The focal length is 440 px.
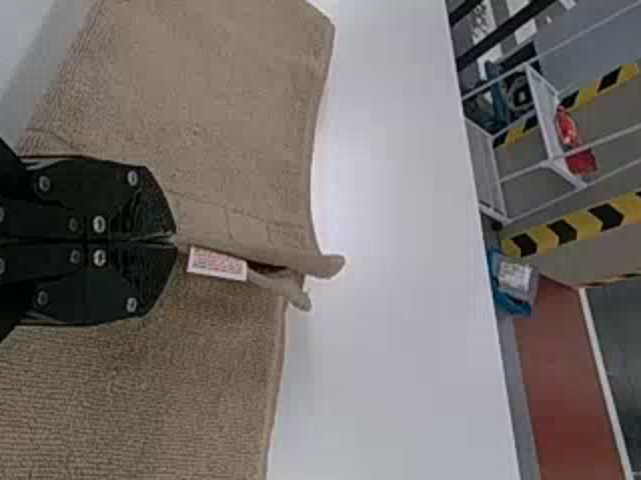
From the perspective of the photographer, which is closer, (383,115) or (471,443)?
(471,443)

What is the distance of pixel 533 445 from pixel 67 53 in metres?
2.144

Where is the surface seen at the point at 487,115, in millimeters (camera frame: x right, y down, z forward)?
(1015, -761, 2627)

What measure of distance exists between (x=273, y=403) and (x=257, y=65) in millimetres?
247

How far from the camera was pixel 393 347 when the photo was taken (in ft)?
1.139

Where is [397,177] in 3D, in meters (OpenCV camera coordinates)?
(0.076, -0.063, 0.431)

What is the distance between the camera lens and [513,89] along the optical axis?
2500mm

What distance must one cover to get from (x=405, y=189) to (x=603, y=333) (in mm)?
2887

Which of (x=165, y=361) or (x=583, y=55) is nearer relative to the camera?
(x=165, y=361)

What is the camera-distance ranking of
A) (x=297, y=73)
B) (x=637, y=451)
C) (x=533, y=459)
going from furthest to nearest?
(x=637, y=451) > (x=533, y=459) > (x=297, y=73)

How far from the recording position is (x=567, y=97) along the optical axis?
2199 millimetres

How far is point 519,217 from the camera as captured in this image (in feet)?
7.108

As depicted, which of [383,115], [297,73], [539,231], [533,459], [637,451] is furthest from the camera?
[637,451]

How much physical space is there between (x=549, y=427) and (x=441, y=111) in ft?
6.456

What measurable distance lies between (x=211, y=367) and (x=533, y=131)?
2428 mm

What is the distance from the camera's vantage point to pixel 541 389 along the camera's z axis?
203.1cm

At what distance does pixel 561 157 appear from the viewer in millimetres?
1698

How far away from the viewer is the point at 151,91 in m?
0.273

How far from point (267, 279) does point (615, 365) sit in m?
3.096

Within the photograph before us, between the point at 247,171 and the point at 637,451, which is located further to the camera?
the point at 637,451

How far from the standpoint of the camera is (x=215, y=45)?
1.044 ft

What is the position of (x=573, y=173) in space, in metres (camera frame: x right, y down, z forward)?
(1.090, -0.289, 1.858)

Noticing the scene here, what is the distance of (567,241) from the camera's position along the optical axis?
202.2cm
